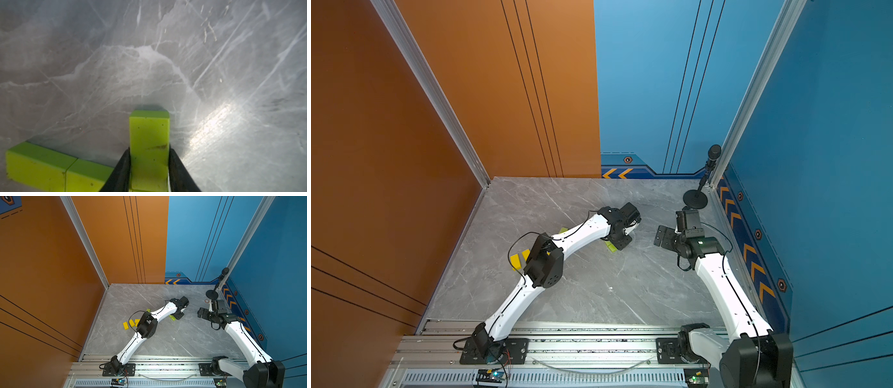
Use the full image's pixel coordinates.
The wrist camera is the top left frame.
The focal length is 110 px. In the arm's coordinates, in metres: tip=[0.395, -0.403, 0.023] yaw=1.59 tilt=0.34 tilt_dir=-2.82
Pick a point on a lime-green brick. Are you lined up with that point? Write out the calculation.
Lime-green brick: pixel (149, 129)
Where the gripper would land: (150, 155)
Error right in the picture ≈ 0.001 m
Error up in the picture ≈ 0.028 m
Picture right, in the arm's axes = (cos(yaw), sin(yaw)) = (cos(1.59), sin(1.59)) = (-0.019, 1.000)
Picture up, in the arm's axes = (-sin(yaw), cos(yaw)) = (-1.000, -0.019)
Move = error right × picture right + error up × picture up = 0.001 × (-0.019, 1.000) + 0.028 × (-1.000, -0.019) = (-0.028, 0.000) m
Target = tip + move = (0.395, -0.403) + (-0.028, 0.000) = (0.367, -0.403) m
Distance to move = √((-0.028)² + 0.000²) = 0.028 m
Lined up (within 0.02 m)? 0.028 ≥ 0.02, so no
